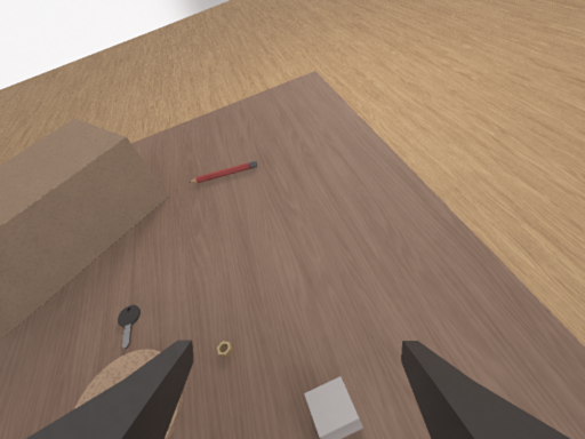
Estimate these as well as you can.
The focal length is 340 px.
- Which one is less deep in the scene, the pencil at pixel x=224, y=172 or the point at x=259, y=408?
- The point at x=259, y=408
- how far is the pencil at pixel x=224, y=172 from the key at pixel x=128, y=322 in real life
- 19.2 cm
- Which is further off, the point at x=370, y=52 or the key at pixel x=128, y=322?
- The point at x=370, y=52
